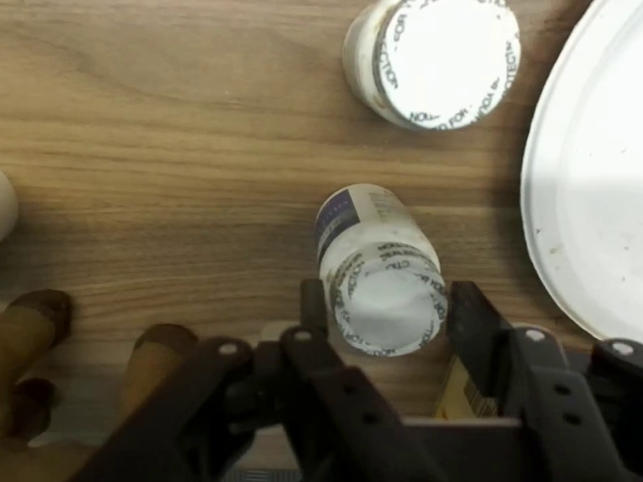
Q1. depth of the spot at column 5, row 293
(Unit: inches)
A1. 9.8 in or so.

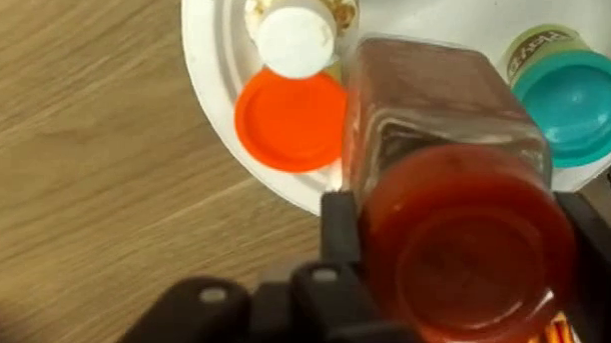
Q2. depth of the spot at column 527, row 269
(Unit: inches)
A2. 5.7 in or so.

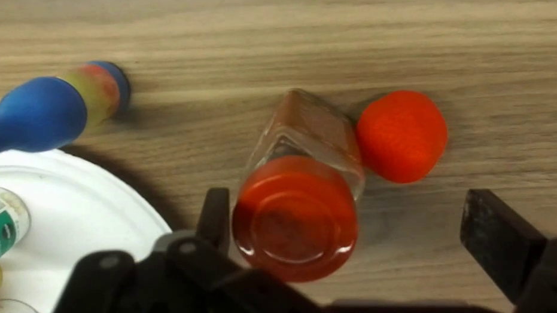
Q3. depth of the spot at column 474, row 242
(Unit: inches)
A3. 6.1 in or so.

